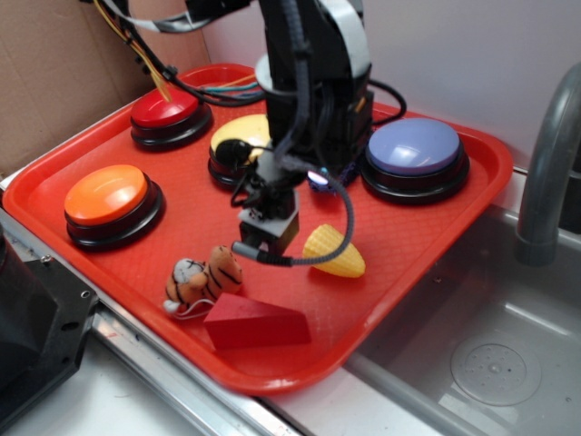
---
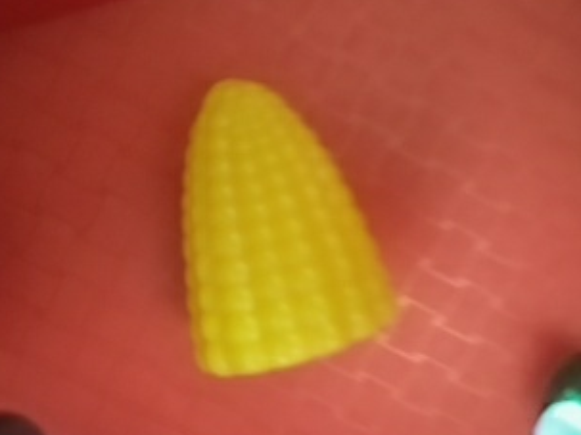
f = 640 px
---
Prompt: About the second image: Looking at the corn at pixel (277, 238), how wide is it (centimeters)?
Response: 2.6

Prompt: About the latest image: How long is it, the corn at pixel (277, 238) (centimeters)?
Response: 4.3

